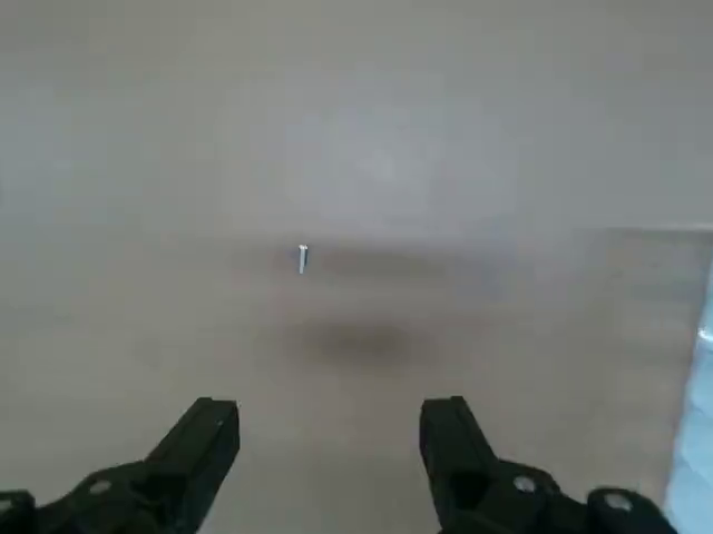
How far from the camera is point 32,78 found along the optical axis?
394 millimetres

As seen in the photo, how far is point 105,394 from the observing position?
1.442 ft

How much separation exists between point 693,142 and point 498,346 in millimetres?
250

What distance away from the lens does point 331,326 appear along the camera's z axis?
0.418 m

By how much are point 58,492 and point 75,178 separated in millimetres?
336

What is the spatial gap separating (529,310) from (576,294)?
0.150 feet

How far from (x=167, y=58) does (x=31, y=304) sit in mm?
278

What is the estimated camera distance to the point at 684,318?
15.85 inches

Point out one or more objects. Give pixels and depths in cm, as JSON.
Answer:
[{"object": "tiny silver metal screw", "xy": [303, 257], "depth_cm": 40.8}]

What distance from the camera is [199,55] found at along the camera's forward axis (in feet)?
1.261

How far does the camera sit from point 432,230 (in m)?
0.400

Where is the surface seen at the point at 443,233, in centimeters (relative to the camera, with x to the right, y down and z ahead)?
(7.8, -3.6, 40.0)

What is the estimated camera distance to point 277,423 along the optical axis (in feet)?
1.430

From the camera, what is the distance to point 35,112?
1.310 feet

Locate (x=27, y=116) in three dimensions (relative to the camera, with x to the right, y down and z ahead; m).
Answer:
(-0.311, -0.146, 0.400)
